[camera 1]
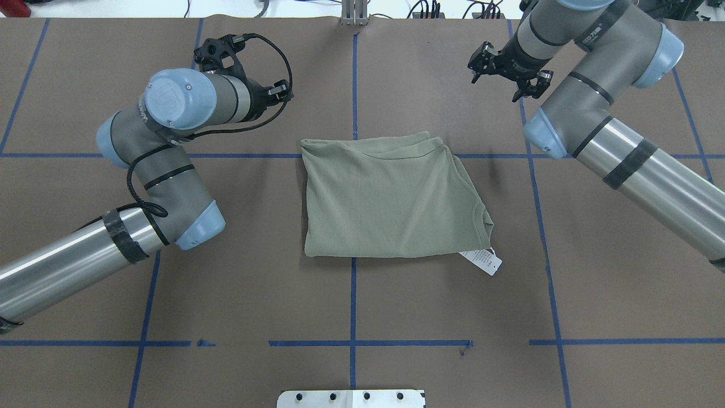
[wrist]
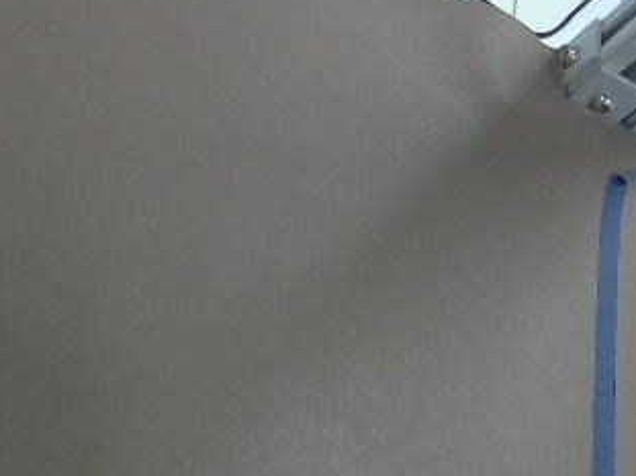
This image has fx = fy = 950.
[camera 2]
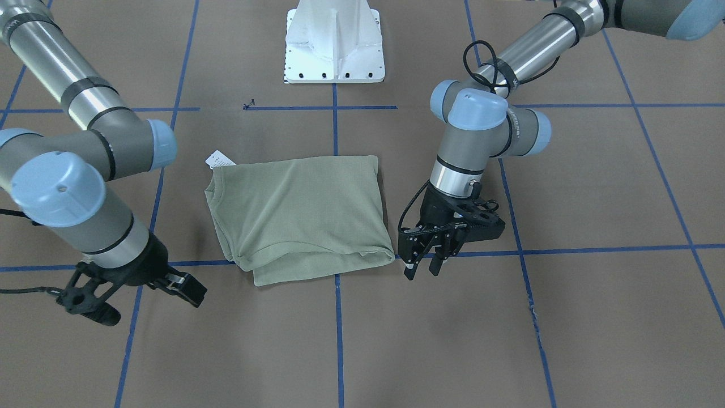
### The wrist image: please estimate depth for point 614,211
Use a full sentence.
Point 614,211 appears at a camera distance of 0.420 m.

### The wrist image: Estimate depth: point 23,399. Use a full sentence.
The z-distance from the camera to point 23,399 is 0.258 m.

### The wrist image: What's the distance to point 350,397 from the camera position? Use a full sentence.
The picture puts point 350,397 at a depth of 0.309 m.

